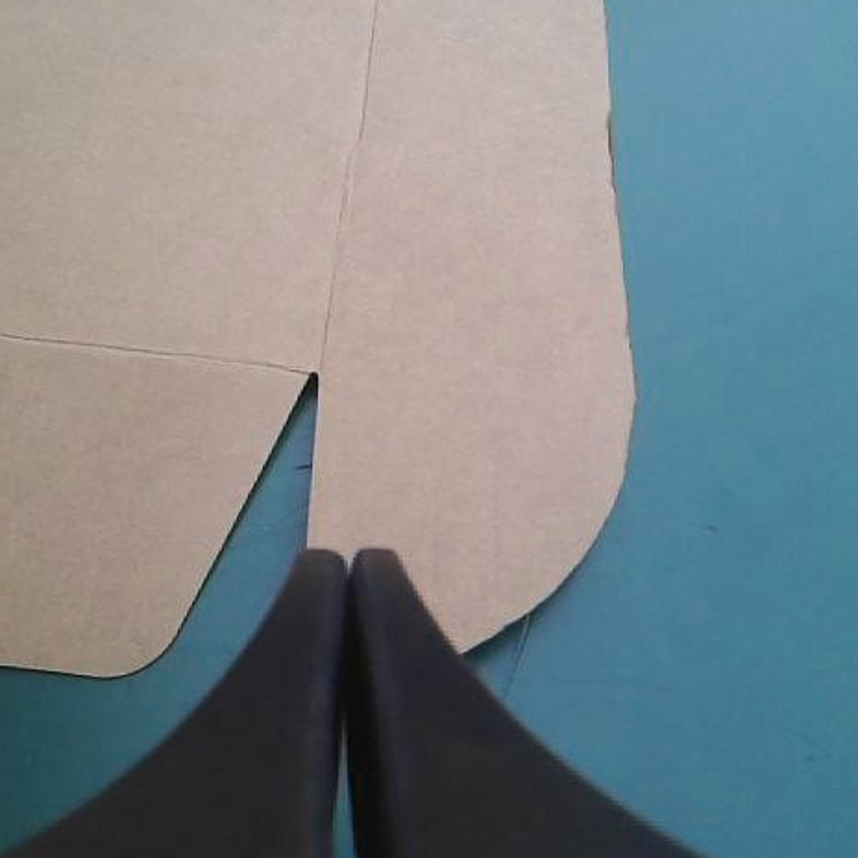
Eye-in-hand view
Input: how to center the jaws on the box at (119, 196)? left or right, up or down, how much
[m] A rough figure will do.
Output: 0.08 metres to the left and 0.02 metres up
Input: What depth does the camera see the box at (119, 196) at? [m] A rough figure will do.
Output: approximately 0.31 metres
